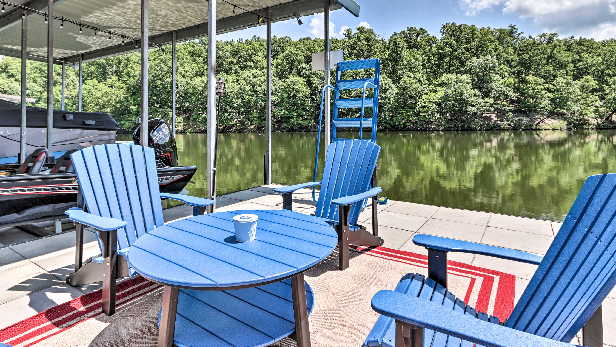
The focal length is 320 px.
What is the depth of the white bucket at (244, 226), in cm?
145.7
